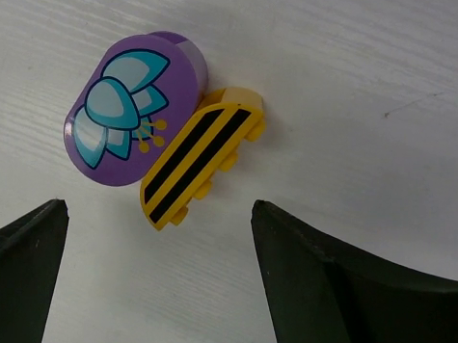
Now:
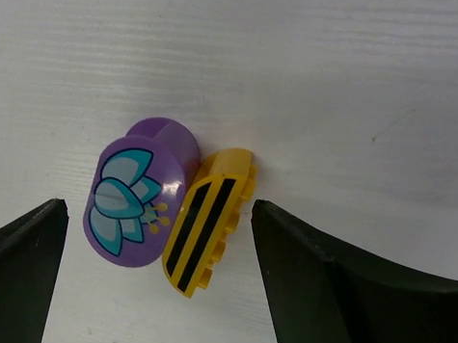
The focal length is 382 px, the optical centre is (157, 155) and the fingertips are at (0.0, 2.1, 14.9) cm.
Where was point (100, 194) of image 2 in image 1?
[95, 94]
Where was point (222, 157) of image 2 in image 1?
[232, 92]
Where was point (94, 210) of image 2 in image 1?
[81, 111]
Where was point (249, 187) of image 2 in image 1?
[258, 128]
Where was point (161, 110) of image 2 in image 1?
[180, 27]
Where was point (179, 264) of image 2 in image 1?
[159, 193]
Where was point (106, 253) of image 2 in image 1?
[81, 163]
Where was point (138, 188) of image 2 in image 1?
[141, 97]
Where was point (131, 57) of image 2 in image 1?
out of view
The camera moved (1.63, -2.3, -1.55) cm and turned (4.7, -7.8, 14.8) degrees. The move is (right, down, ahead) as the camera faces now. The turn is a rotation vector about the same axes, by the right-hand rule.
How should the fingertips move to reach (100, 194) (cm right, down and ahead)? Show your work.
Same point in image 1: (95, 94)
Lens distortion: small
Corrected for the turn = (95, 94) rotated by (-4.7, 7.8, -14.8) degrees = (138, 137)
Shift in y = 137 − 194 = -57 px
Pixels from centre = 137 − 155 = -18 px
Depth = (focal length × move down − pixels from centre × move ahead) ÷ shift = (382 × (-2.3) − (-18) × (-1.55)) ÷ (-57) = (-878.6 − 27.9) ÷ (-57) = -906.5 ÷ (-57) = 15.9 cm
Right of the camera = (x − centre x) × depth ÷ focal length = (100 − 157) × 15.9 ÷ 382 = -2.4 cm
Down from the camera = (y − centre y) × depth ÷ focal length = (194 − 155) × 15.9 ÷ 382 = 1.6 cm
From the fingertips = (right, down, depth) − fingertips = (-2.4, 1.6, 15.9) − (0.0, 2.1, 14.9) = (-2.4, -0.5, 1.0) cm
Would closing now pinch that exact spot? maybe
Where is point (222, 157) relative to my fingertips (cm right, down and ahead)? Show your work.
Same point in image 1: (232, 92)
Lens distortion: small
Corrected for the turn = (232, 92) rotated by (-4.7, 7.8, -14.8) degrees = (271, 98)
Shift in y = 98 − 157 = -59 px
Pixels from centre = 98 − 155 = -57 px
Depth = (focal length × move down − pixels from centre × move ahead) ÷ shift = (382 × (-2.3) − (-57) × (-1.55)) ÷ (-59) = (-878.6 − 88.35) ÷ (-59) = -966.95 ÷ (-59) = 16.4 cm
Right of the camera = (x − centre x) × depth ÷ focal length = (222 − 157) × 16.4 ÷ 382 = 2.8 cm
Down from the camera = (y − centre y) × depth ÷ focal length = (157 − 155) × 16.4 ÷ 382 = 0.1 cm
From the fingertips = (right, down, depth) − fingertips = (2.8, 0.1, 16.4) − (0.0, 2.1, 14.9) = (2.8, -2.0, 1.5) cm
Would closing now pinch that exact spot? no
